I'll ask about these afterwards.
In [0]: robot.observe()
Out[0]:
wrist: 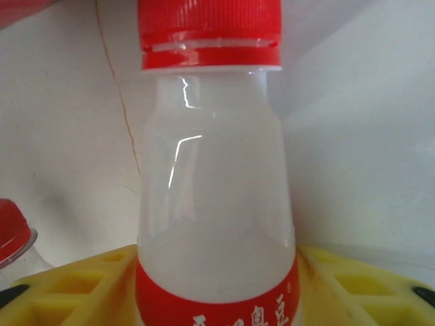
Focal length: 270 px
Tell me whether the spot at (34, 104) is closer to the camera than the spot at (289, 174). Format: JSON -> {"result": false}
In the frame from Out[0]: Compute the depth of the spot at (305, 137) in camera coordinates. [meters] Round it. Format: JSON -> {"result_m": 0.08}
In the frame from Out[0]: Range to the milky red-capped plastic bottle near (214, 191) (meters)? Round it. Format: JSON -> {"result_m": 0.06}
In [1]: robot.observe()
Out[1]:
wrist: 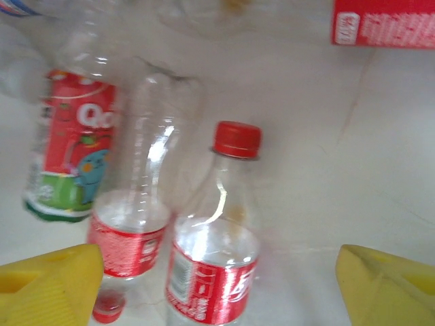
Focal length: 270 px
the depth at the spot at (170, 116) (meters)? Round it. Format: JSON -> {"result_m": 0.18}
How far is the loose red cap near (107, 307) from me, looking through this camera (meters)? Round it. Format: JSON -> {"result_m": 0.25}
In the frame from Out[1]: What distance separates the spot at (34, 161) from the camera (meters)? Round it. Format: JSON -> {"result_m": 0.21}
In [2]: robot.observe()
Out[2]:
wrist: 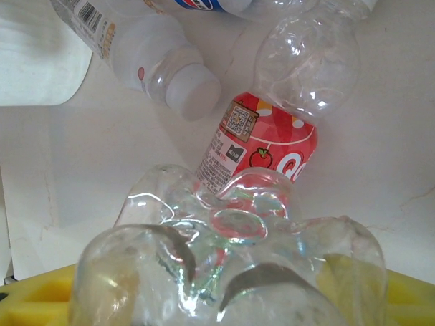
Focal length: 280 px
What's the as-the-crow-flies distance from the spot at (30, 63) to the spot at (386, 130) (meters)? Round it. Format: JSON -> {"result_m": 0.34}
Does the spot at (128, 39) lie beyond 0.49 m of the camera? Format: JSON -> {"result": false}
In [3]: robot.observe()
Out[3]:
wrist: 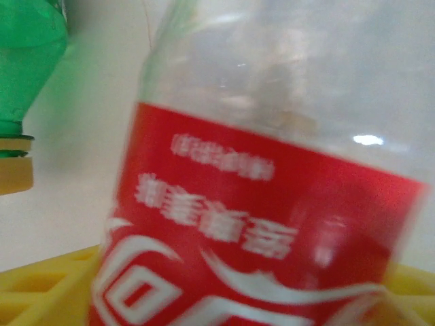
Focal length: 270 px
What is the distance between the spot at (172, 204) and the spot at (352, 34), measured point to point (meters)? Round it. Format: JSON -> {"result_m": 0.08}
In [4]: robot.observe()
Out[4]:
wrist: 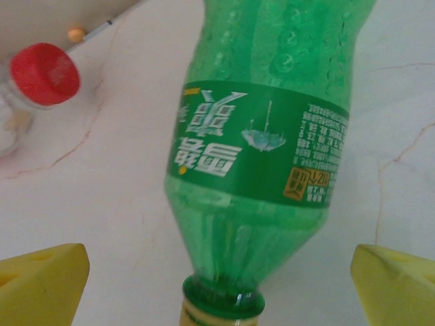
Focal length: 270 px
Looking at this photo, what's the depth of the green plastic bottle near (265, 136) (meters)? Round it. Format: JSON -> {"result_m": 0.07}
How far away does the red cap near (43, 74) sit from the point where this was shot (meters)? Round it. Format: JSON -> {"result_m": 0.13}
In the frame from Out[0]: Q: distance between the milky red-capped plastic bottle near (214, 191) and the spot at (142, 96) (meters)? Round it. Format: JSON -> {"result_m": 0.05}
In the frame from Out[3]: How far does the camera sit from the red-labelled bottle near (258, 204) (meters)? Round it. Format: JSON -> {"result_m": 0.05}
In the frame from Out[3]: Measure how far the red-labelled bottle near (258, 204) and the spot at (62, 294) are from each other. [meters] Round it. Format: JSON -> {"result_m": 0.05}
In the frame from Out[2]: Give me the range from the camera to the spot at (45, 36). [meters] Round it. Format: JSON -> {"result_m": 0.30}
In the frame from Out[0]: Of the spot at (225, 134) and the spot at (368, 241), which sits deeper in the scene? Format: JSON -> {"result": "spot at (368, 241)"}
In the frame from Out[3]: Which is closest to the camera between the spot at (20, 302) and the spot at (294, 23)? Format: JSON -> {"result": "spot at (20, 302)"}
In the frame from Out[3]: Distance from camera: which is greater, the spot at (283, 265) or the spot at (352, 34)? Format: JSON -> {"result": "spot at (352, 34)"}
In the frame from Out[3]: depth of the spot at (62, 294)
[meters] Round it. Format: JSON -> {"result_m": 0.06}
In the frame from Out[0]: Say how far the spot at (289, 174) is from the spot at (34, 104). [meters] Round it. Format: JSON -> {"result_m": 0.10}
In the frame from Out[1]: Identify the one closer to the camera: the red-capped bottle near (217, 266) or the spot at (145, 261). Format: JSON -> {"result": "red-capped bottle near (217, 266)"}
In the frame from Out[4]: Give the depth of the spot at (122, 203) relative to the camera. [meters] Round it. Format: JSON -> {"result_m": 0.16}
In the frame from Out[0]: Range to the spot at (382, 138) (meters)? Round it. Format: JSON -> {"result_m": 0.07}
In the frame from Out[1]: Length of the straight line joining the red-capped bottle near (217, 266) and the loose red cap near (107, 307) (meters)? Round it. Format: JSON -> {"result_m": 0.16}
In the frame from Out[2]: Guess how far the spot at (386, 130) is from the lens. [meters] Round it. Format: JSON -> {"result_m": 0.17}
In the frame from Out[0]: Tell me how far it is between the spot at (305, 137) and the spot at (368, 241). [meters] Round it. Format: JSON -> {"result_m": 0.04}
